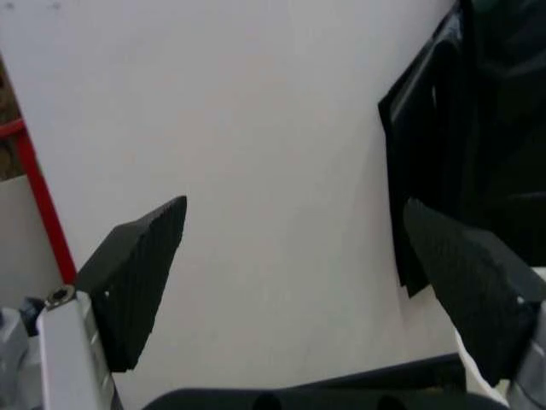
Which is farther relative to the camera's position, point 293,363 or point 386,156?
point 293,363

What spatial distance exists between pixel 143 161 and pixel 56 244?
31.0 centimetres

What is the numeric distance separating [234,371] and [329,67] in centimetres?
49.6

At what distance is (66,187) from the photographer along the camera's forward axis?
511mm

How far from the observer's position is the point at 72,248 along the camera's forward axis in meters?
0.538

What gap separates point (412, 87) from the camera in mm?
434

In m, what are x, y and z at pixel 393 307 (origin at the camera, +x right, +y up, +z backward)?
(0.248, -0.149, -0.557)

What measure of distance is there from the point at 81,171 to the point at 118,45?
18.7 centimetres

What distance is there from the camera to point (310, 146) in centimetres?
48.9

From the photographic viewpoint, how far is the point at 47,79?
0.471 meters

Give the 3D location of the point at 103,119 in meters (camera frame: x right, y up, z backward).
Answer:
(-0.300, 0.121, -0.484)

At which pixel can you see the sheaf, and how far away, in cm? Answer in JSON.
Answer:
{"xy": [478, 129], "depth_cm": 44.1}

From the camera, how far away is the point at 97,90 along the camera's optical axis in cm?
47.4

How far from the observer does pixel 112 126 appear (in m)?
0.487

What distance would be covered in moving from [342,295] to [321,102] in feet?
0.934

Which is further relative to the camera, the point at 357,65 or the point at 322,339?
the point at 322,339

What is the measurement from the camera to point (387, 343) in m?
0.575
